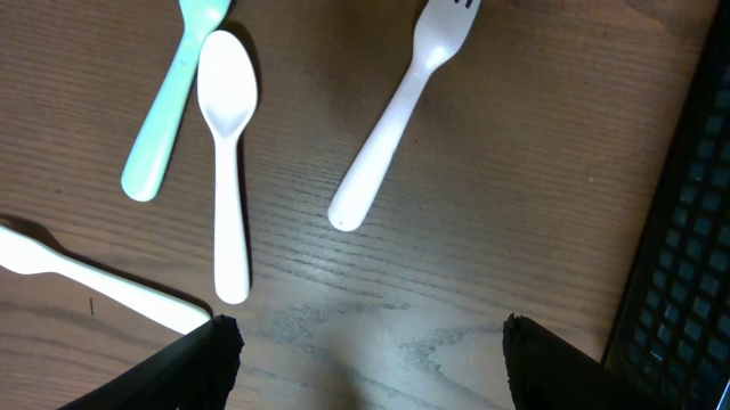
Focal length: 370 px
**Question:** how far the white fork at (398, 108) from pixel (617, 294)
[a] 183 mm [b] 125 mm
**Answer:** a

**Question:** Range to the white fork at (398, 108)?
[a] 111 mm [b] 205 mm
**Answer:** b

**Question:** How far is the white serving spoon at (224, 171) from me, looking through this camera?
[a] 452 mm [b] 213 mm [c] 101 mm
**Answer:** b

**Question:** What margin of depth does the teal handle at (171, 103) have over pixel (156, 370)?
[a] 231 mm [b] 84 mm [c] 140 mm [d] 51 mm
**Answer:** c

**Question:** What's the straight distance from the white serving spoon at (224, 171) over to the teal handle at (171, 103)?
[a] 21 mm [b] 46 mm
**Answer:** b

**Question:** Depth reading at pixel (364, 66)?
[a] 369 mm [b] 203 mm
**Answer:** b

